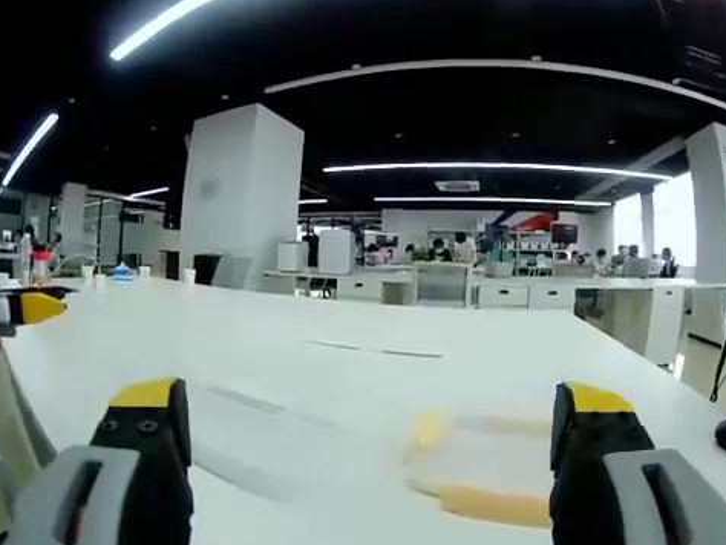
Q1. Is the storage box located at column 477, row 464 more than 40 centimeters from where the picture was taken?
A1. No

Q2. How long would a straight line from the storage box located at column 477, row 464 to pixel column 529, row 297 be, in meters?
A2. 2.358

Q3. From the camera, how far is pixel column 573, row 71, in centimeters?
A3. 206.2

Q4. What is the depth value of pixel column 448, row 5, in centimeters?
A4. 171.4

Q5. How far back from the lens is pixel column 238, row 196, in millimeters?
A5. 3178

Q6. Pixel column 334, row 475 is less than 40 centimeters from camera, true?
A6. Yes

